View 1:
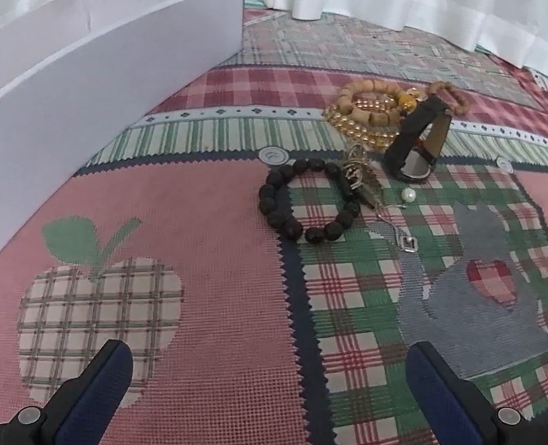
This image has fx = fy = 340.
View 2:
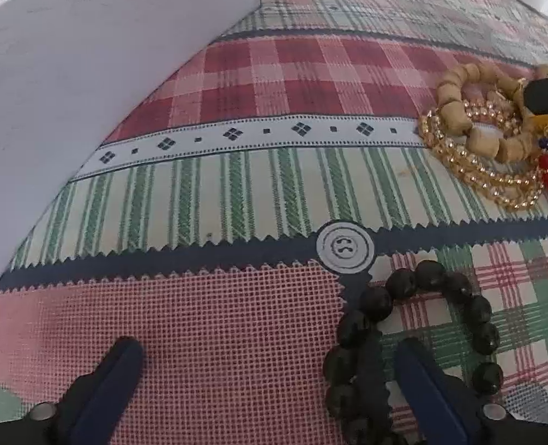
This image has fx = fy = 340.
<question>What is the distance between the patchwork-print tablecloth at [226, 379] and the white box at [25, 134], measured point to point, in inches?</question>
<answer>Measured in 3D, the distance from the patchwork-print tablecloth at [226, 379] to the white box at [25, 134] is 5.2 in.</answer>
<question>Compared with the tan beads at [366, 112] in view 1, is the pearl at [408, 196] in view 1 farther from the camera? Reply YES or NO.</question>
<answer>NO</answer>
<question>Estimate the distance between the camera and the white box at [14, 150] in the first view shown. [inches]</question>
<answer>The white box at [14, 150] in the first view shown appears at a camera distance of 6.9 in.</answer>
